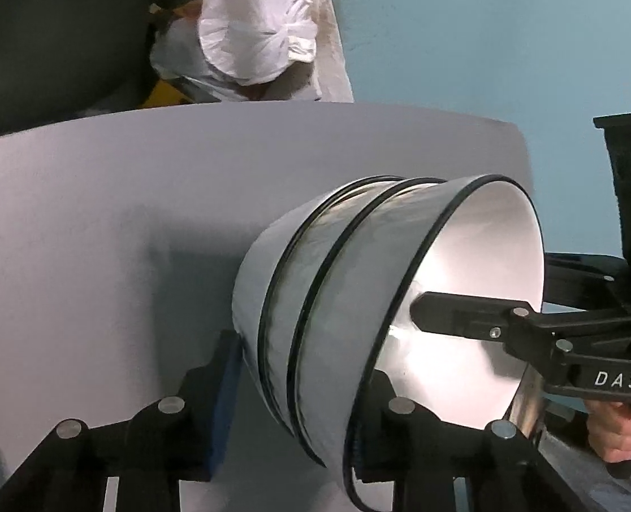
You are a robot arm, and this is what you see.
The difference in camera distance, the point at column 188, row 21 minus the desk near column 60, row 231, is 36 cm.
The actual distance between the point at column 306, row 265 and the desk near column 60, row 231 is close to 9 cm.
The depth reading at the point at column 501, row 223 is 12 cm.
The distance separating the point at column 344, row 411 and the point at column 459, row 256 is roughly 9 cm.
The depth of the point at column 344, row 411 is 7 cm.
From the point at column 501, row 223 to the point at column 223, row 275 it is 11 cm.
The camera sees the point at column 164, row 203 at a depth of 13 cm.
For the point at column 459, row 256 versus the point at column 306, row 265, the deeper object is the point at column 459, row 256.
